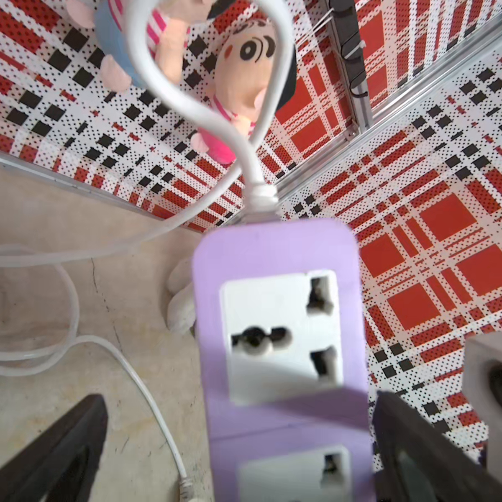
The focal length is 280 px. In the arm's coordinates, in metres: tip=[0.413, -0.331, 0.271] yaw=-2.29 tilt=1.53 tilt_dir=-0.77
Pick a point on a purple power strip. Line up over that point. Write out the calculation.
Purple power strip: at (300, 424)
Spot straight below the gripper: (239, 407)
Offset right in the image ~ 0.001 m
Offset up in the image ~ -0.012 m
Image right, in the arm's axes = (cos(yaw), sin(yaw)) = (cos(-2.29), sin(-2.29)) = (-0.659, -0.752)
Image up, in the arm's axes = (-sin(yaw), cos(yaw)) = (0.752, -0.659)
Move = offset right * image right + offset up * image up = 0.001 * (-0.659, -0.752) + (-0.012) * (0.752, -0.659) = (-0.010, 0.007) m
Goal = tip + move = (0.413, -0.331) + (-0.010, 0.007) = (0.403, -0.324) m
Distance to move = sqrt((-0.010)**2 + 0.007**2) = 0.012 m
Lined up before moving (within 0.02 m)? 0.012 < 0.02, so yes
